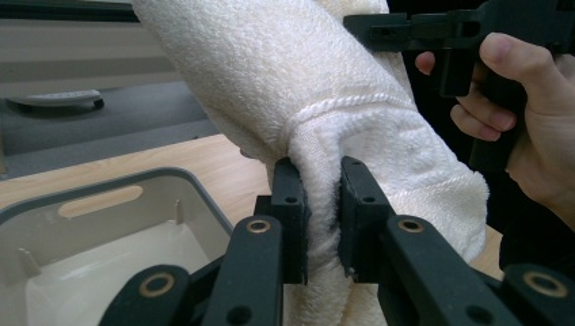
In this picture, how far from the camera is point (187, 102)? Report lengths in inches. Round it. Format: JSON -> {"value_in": 77}
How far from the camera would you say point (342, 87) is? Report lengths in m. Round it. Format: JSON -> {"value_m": 0.11}
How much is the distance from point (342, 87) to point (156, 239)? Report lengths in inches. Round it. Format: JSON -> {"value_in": 14}
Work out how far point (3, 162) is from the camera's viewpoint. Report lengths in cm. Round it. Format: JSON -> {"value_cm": 121}
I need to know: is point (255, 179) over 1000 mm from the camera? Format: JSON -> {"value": false}
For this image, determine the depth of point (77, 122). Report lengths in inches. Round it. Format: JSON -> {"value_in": 62}
